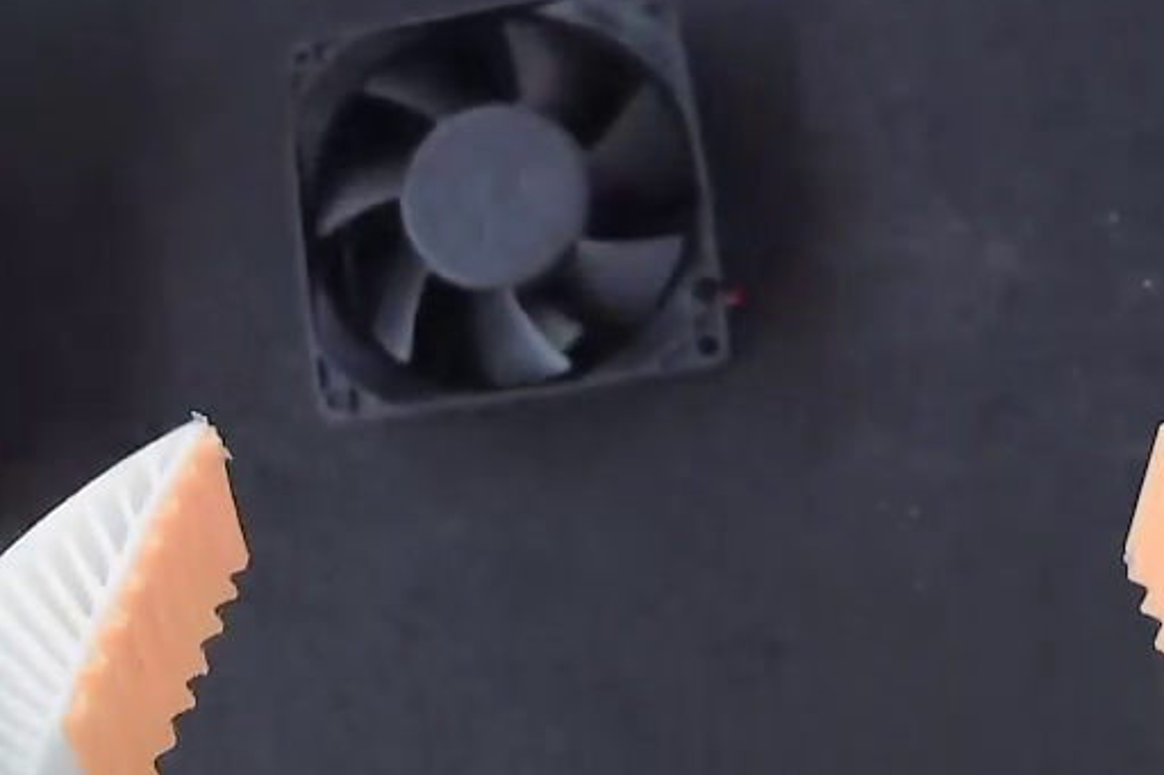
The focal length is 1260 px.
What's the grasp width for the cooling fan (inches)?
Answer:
3.6
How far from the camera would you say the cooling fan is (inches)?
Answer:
10.7
